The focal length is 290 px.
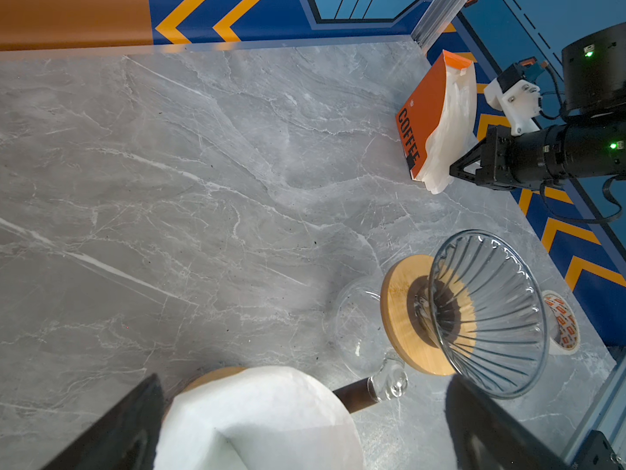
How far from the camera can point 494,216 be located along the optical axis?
547 mm

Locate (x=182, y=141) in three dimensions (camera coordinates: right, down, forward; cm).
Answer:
(-16.5, -11.2, 36.3)

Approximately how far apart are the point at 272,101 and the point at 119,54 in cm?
20.6

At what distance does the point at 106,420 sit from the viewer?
2.84 inches

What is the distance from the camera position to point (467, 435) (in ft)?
0.289

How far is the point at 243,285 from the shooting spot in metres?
0.335

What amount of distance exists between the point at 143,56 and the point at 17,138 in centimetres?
17.6

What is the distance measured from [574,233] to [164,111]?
29.71 inches

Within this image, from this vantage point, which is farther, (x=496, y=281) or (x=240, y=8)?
(x=240, y=8)

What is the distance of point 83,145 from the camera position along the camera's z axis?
317 millimetres

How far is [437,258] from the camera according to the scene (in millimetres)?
214

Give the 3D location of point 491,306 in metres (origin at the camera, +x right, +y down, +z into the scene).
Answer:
(0.154, 0.057, 0.259)

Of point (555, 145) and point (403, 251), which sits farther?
point (403, 251)

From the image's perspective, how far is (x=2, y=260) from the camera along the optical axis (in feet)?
0.855

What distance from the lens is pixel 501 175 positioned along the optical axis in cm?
35.9

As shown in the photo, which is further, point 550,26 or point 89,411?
point 550,26

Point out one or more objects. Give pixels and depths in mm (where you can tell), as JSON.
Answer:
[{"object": "white filter", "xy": [261, 425], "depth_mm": 186}, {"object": "empty ribbed glass dripper", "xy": [487, 313]}, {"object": "paper cup", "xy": [561, 322], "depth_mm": 507}]

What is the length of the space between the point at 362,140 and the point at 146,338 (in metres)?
0.398
